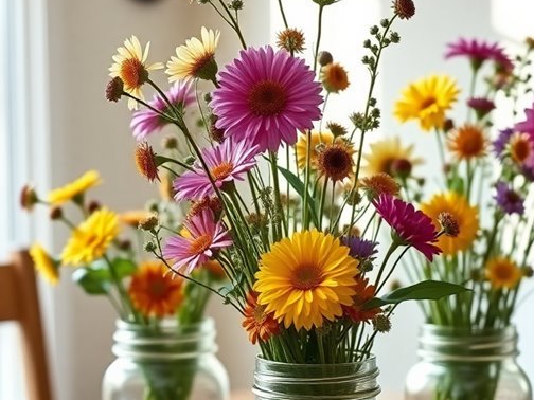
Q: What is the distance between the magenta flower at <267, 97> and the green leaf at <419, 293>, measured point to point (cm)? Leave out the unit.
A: 16.4
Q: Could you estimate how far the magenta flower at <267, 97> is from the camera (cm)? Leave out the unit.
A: 113.3
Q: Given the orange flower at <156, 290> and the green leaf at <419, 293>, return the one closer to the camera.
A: green leaf
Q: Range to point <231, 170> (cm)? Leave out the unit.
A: 115.0
